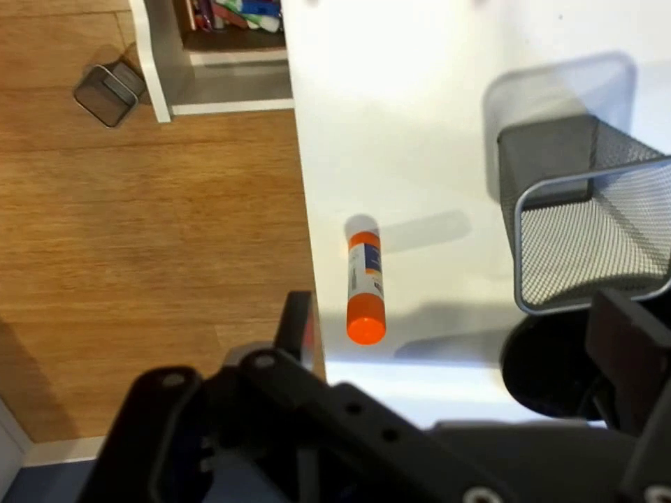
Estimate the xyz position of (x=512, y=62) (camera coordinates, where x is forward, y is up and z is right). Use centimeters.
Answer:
(34.6, 12.9, 12.1)

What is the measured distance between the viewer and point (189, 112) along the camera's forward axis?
2.132ft

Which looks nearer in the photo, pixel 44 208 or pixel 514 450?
pixel 514 450

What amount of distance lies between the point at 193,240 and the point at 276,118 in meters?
0.40

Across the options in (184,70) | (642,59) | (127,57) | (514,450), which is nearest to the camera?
(514,450)

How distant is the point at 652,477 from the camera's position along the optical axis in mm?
71

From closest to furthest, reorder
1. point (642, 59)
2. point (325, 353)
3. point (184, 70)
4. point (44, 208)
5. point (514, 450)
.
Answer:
point (514, 450) → point (642, 59) → point (325, 353) → point (184, 70) → point (44, 208)

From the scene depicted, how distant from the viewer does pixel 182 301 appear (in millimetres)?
1437

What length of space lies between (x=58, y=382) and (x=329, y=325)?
1.48m

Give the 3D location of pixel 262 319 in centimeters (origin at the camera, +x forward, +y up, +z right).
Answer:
(147.2, -19.5, -20.7)

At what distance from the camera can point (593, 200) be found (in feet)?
1.31

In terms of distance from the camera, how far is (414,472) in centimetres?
7.4

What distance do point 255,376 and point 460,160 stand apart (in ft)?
1.03

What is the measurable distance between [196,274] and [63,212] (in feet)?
1.14

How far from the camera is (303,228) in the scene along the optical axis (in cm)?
129.0

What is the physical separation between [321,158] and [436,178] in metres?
0.09

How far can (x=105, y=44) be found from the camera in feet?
3.42

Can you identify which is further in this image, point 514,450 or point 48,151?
point 48,151

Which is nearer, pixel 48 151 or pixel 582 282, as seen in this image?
pixel 582 282

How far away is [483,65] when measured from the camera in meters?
0.35

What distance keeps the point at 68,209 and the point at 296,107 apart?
3.582 feet

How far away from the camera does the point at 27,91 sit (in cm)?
110.4

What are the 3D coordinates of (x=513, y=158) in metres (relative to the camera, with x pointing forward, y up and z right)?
(0.335, 0.062, 0.118)
